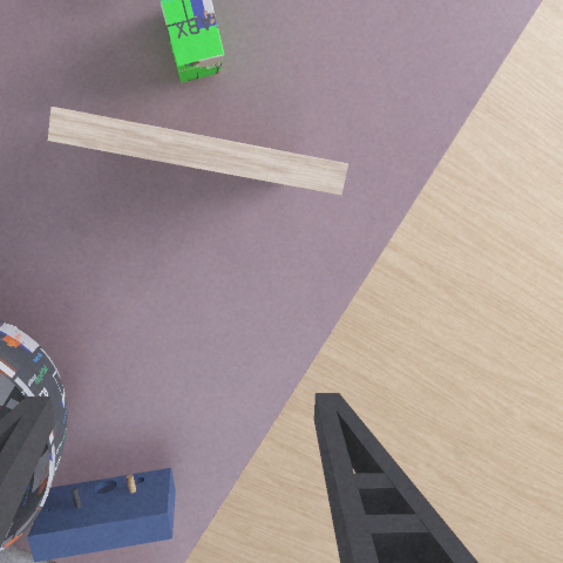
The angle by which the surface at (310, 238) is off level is 0°.
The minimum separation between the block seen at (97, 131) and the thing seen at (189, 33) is 1.9 inches.
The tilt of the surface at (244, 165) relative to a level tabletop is 0°.
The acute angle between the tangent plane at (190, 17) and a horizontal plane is 0°.
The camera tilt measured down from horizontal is 74°.
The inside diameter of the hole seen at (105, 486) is 0.9 inches.
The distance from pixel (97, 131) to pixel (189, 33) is 4.6 inches.
